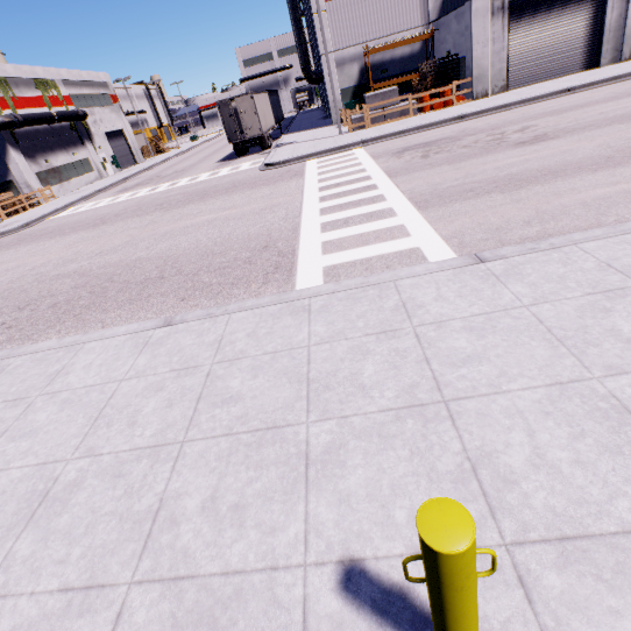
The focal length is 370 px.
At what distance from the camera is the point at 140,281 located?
9.05 metres

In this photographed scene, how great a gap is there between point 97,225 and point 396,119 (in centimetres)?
1779

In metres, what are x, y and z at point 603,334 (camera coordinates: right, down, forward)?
(2.84, 0.18, 3.80)

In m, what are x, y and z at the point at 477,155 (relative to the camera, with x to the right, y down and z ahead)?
(5.19, -5.16, 11.91)

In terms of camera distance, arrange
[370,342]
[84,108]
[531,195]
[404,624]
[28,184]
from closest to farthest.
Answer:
[404,624], [370,342], [531,195], [28,184], [84,108]

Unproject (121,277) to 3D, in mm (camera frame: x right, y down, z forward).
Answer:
(-5130, -1019, 9621)

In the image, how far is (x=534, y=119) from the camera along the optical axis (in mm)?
14633

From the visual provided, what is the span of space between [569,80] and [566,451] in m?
24.4

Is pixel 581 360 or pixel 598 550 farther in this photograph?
pixel 581 360

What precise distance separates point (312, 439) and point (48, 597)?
2.28 m

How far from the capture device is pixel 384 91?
2166 cm

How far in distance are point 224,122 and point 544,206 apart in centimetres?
2457

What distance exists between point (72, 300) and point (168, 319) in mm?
4452

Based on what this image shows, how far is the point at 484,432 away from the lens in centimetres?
317

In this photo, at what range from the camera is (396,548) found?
2578 millimetres

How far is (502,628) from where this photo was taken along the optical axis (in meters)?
2.14

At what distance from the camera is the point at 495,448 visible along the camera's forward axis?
303cm

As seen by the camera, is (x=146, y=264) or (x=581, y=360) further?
(x=146, y=264)

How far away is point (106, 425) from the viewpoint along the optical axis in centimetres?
429

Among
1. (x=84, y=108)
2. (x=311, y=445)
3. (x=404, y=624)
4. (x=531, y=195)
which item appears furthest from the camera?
(x=84, y=108)

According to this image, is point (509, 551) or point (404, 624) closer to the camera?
point (404, 624)

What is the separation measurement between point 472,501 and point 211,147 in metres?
51.1

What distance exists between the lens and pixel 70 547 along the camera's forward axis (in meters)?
3.09
